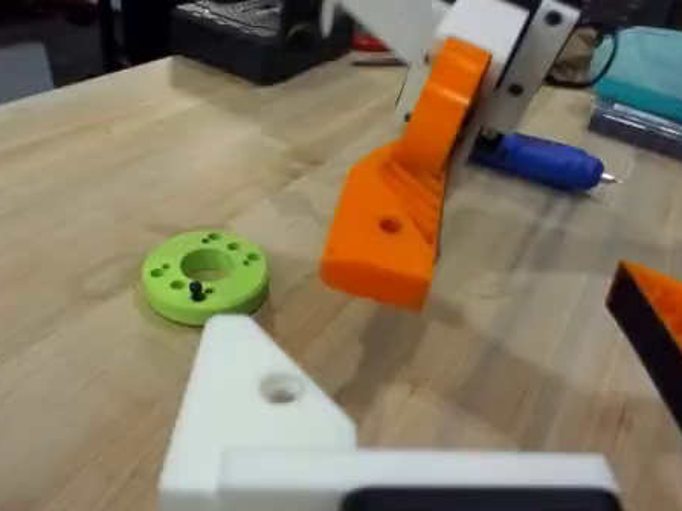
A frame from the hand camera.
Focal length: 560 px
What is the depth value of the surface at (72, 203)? Approximately 47.3 cm
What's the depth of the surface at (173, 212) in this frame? Approximately 48.2 cm
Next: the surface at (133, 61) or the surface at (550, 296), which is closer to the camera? The surface at (550, 296)
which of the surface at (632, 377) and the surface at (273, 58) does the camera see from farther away The surface at (273, 58)
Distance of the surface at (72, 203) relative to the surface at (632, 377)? Approximately 46.2 cm
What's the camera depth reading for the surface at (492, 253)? Approximately 49.6 cm
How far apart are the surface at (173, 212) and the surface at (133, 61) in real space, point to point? Approximately 249.9 cm
